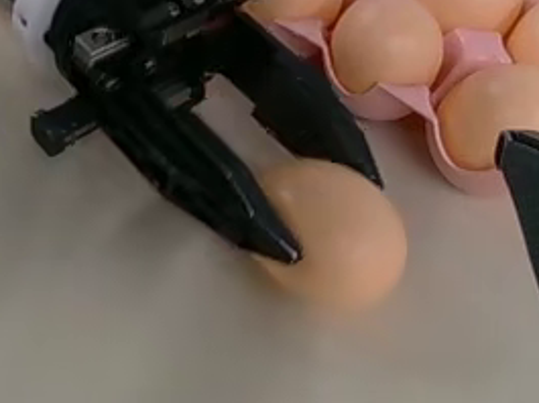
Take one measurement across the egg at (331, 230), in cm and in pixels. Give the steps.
Actual span ≈ 4.1 cm
Endpoints: (330, 310), (333, 163)
Apparent span = √((333 − 330)² + (310 − 163)²) = 147 px
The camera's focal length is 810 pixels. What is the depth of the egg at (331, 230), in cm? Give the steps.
Depth = focal length × actual span / apparent span = 810 × 4.1 / 147 = 22.6 cm
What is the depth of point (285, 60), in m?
0.264
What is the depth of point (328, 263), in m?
0.218
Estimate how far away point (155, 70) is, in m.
0.240
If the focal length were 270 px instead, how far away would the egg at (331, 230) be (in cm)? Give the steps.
Depth = focal length × actual span / apparent span = 270 × 4.1 / 147 = 7.5 cm
